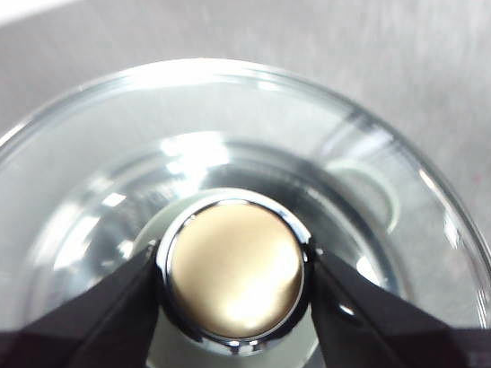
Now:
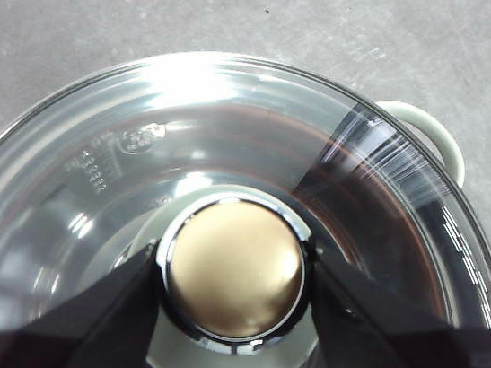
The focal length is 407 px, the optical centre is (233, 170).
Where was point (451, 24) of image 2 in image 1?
[409, 103]
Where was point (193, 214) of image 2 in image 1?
moved
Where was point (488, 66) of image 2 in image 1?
[441, 136]
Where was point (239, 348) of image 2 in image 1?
moved
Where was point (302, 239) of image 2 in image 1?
moved
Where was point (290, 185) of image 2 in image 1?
hidden
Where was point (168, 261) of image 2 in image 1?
moved
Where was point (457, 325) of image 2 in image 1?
on the gripper
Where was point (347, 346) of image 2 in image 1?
on the gripper
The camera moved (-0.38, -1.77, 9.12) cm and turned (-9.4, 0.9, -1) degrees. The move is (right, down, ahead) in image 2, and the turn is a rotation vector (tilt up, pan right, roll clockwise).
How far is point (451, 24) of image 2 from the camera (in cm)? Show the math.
In image 1: (409, 103)
Lens distortion: small
With the camera's turn undone = (409, 103) rotated by (9.4, -0.9, 1) degrees = (410, 36)
Disparity in x = 410 − 451 = -41 px
Pixels from centre = 410 − 233 = 177 px
Depth = (focal length × move right − pixels from centre × move ahead) ÷ disparity = (407 × (-0.38) − 177 × 9.12) ÷ (-41) = (-154.66 − 1614.24) ÷ (-41) = -1768.9 ÷ (-41) = 43.1 cm
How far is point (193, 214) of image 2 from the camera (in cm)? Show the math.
In image 1: it moved, so can't triangulate
Depth ≈ 13.5 cm
